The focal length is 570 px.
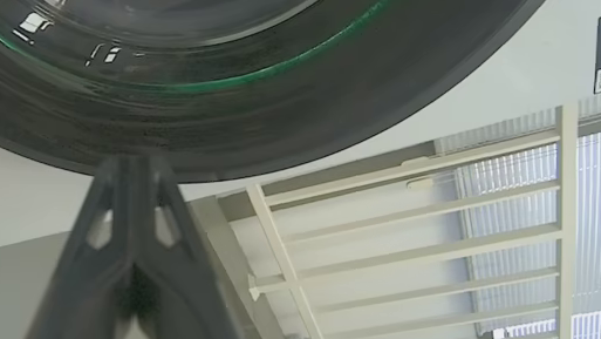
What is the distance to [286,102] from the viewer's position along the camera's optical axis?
0.430m

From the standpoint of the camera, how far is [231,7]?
42.0 centimetres

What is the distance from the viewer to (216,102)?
0.431 metres

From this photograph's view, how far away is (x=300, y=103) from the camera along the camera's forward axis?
0.428 m

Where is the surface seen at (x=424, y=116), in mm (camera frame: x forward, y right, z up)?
(452, 87, 40)

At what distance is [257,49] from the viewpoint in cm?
42.8

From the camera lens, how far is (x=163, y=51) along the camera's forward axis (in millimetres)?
424

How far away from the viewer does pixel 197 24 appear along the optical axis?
0.422 meters

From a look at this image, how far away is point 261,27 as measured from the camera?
0.424 m

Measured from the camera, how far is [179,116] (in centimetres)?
42.8

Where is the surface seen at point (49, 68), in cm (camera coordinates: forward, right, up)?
(40.1, -18.9, 7.7)
